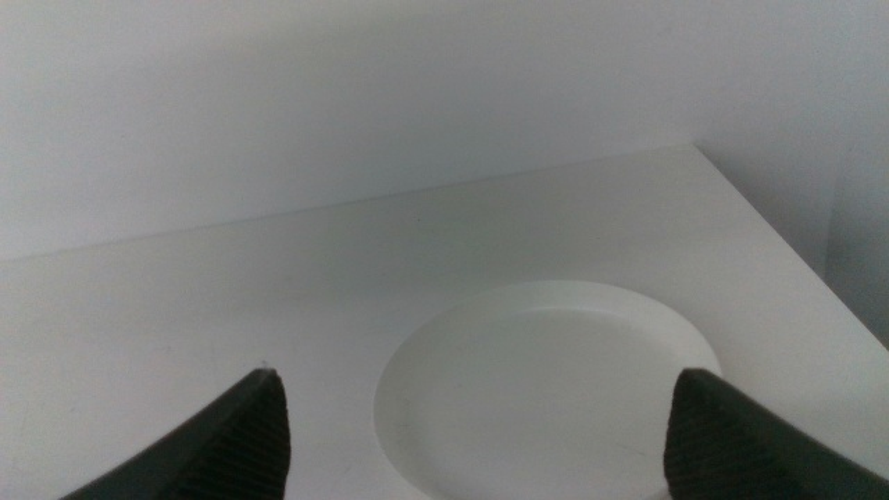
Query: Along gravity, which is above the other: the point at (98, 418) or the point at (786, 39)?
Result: the point at (786, 39)
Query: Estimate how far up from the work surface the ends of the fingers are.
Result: roughly 0.161 m
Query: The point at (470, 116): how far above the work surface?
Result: roughly 0.067 m
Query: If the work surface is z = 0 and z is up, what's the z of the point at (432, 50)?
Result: roughly 0.135 m
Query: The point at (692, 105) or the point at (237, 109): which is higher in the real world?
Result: the point at (237, 109)
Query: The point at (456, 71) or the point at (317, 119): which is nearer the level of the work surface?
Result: the point at (317, 119)
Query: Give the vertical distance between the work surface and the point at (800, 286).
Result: roughly 0.000 m
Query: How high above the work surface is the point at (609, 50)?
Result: roughly 0.105 m
